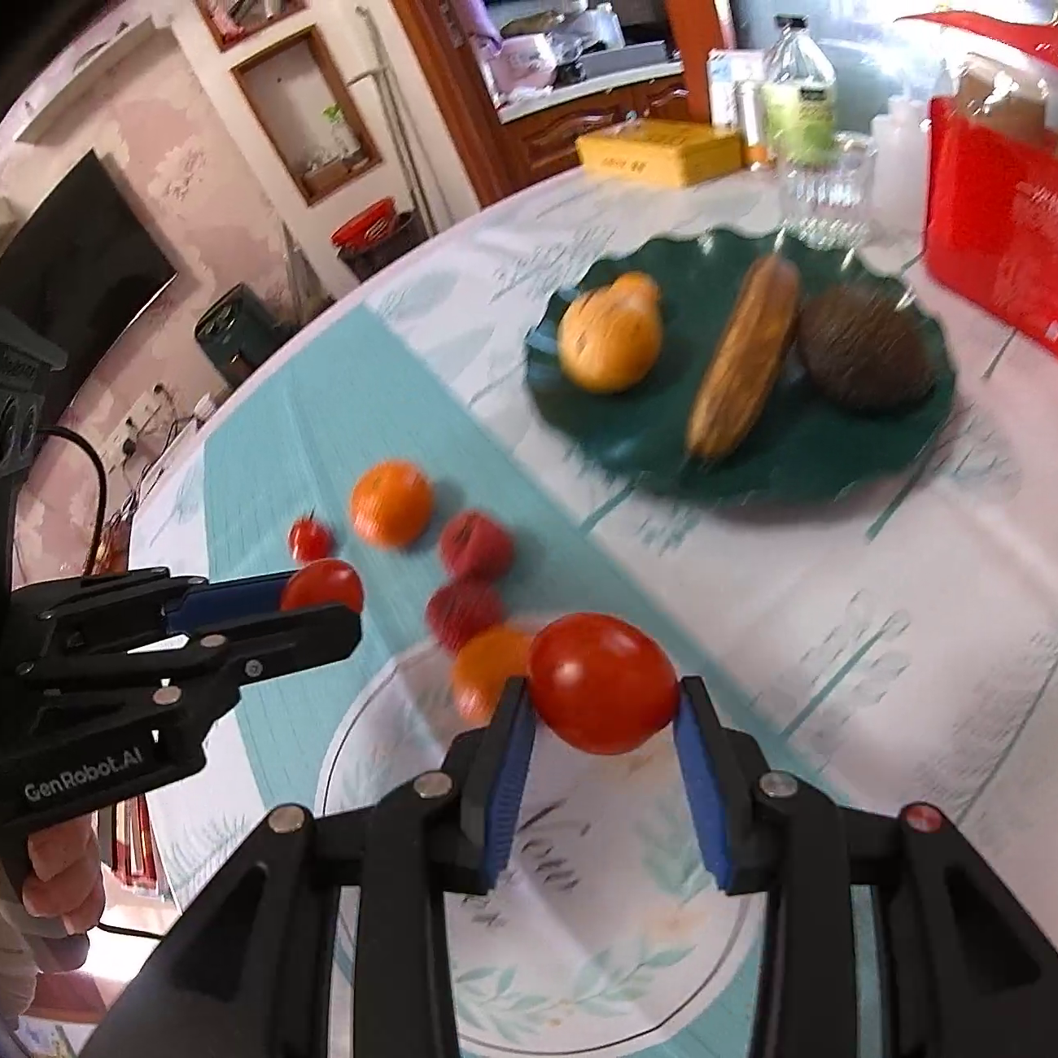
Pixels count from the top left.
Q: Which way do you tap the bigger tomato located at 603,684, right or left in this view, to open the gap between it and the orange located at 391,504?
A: Right
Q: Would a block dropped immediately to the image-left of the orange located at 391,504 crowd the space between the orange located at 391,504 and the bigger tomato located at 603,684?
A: No
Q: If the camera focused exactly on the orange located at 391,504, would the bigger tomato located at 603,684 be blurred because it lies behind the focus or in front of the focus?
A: In front of the focus
